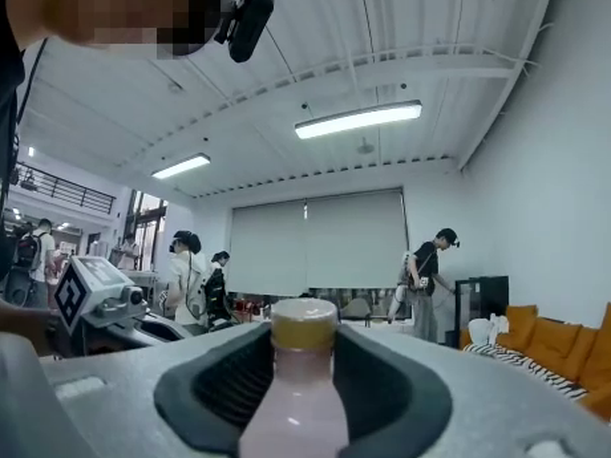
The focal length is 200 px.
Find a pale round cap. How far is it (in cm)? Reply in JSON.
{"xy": [302, 324], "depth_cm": 9.2}
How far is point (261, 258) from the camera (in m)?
4.170
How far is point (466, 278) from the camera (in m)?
2.609
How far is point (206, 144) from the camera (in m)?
2.804
